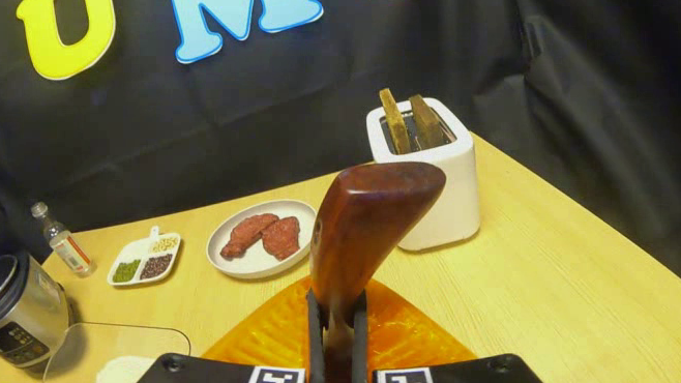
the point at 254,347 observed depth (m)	0.092
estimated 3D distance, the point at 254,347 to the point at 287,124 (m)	0.750
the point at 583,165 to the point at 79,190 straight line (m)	1.346
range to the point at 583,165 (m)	0.697
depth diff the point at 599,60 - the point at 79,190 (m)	-0.161
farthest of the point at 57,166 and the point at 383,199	point at 57,166
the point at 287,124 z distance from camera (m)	0.795
